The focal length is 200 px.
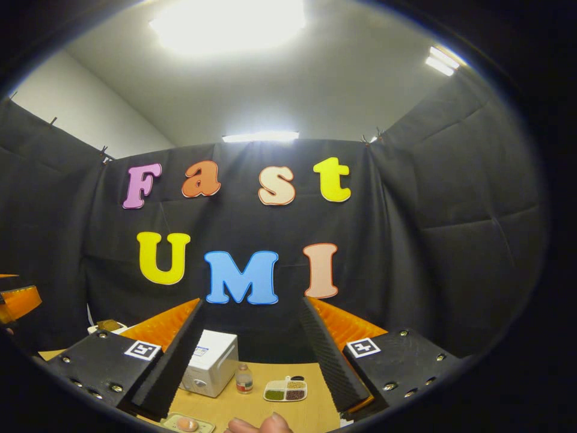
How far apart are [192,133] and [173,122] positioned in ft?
1.241

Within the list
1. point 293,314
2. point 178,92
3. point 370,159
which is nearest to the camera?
point 293,314

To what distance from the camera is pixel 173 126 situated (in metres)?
2.173

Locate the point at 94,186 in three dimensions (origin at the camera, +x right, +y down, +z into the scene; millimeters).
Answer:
(-1202, -235, 724)

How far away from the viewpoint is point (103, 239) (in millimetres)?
712

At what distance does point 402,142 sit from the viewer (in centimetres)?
81.6

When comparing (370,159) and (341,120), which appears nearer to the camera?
(370,159)

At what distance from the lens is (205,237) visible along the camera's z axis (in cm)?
82.7

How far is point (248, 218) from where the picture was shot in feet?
2.874

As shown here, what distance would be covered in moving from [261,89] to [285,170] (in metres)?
1.661

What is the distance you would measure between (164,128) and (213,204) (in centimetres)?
241.8

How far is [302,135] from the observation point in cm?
263.5

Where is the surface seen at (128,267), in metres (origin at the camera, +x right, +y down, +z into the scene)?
(-0.834, 0.315, 0.720)

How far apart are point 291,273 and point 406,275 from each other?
0.563 meters

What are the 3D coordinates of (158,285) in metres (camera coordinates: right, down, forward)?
(-0.622, 0.390, 0.726)

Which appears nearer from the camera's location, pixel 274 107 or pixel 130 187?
pixel 130 187

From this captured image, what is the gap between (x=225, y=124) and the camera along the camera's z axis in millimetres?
2336

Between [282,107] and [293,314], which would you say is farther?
[282,107]

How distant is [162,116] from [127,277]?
2.505 metres

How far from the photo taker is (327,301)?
796mm

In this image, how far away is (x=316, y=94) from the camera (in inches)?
74.05

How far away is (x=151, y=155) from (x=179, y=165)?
24.4 centimetres

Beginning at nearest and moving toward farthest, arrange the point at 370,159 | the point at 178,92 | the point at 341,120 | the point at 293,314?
the point at 293,314 → the point at 370,159 → the point at 178,92 → the point at 341,120
